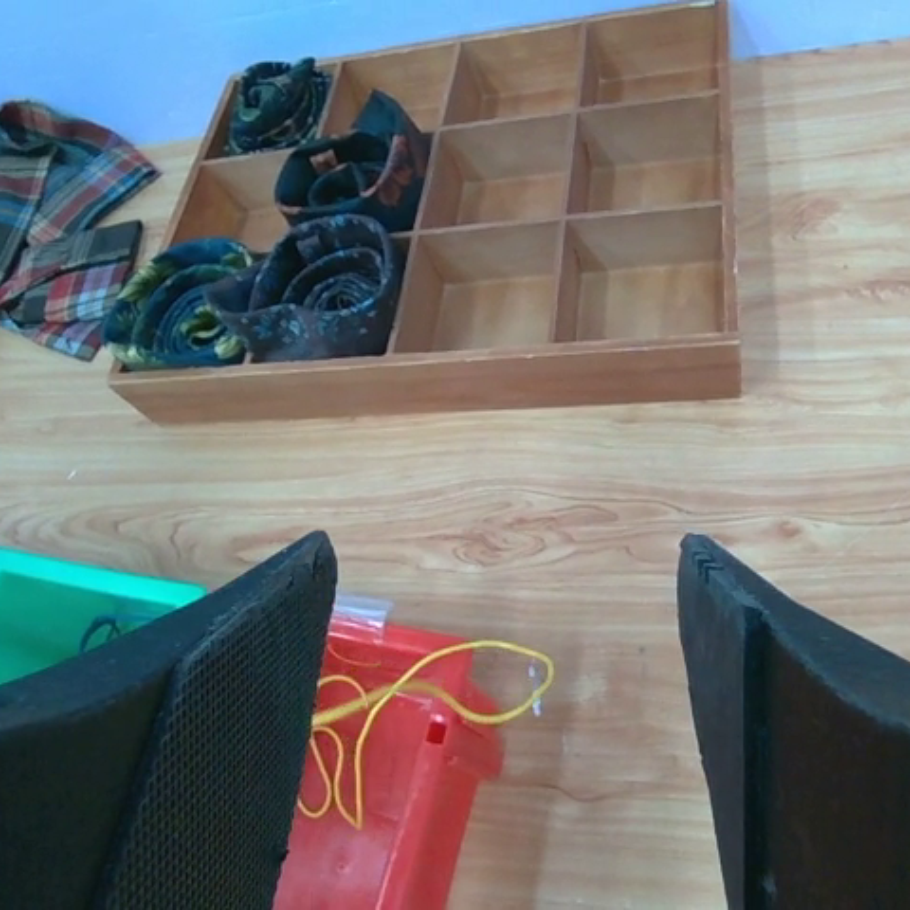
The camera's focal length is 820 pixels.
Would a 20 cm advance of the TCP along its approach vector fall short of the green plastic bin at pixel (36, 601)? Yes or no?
no
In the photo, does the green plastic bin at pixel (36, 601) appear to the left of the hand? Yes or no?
yes
